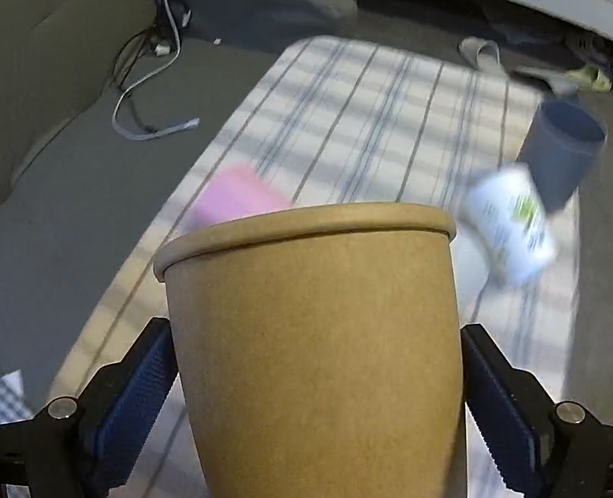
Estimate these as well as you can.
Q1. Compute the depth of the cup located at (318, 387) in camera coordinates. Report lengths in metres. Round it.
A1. Approx. 0.08 m

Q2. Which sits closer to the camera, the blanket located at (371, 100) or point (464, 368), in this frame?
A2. Point (464, 368)

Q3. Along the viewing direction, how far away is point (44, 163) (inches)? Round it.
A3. Approx. 28 in

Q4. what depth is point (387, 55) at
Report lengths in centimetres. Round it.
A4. Approx. 51 cm

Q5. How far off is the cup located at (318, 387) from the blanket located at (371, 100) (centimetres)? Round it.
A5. Approx. 44 cm

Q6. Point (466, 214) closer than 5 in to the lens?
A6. No

